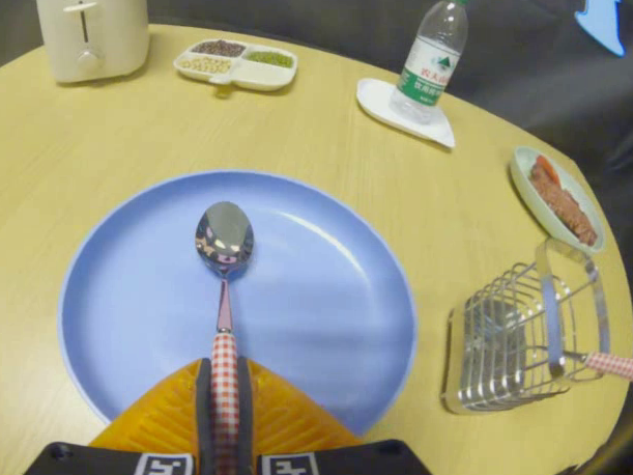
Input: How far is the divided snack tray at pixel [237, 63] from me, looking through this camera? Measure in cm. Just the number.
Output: 38
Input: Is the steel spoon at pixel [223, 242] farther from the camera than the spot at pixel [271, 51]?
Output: No
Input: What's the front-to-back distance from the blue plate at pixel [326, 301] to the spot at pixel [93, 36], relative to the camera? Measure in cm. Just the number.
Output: 4
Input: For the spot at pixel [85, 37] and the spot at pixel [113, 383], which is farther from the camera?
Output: spot at pixel [85, 37]
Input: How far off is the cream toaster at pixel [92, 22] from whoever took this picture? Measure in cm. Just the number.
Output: 24
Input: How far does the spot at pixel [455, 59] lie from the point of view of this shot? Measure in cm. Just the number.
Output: 34
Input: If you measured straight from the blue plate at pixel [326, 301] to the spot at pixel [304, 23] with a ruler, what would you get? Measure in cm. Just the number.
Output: 61
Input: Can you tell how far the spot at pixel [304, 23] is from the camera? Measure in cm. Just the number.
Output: 54
